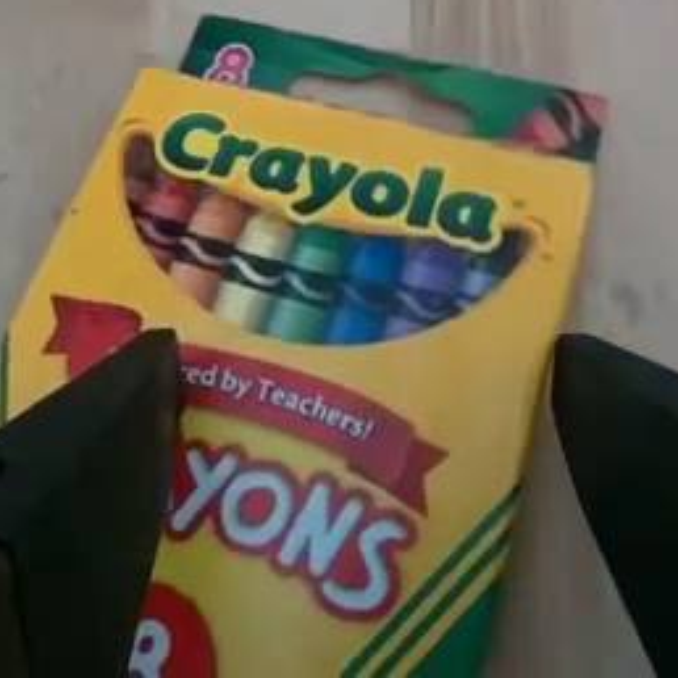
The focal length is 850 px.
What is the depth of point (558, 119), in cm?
12.2
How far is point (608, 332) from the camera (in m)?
0.11
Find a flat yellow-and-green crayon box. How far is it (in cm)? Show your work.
Pixel: (321, 363)
Edges: (19, 304), (533, 427)
Size in the image = √((533 - 19)² + (427 - 304)²) = 529 px
Physical size ≈ 6.6 cm
Distance = focal length · physical size / size in the image = 850 · 6.6 / 529 = 10.6 cm
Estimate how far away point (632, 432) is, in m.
0.09
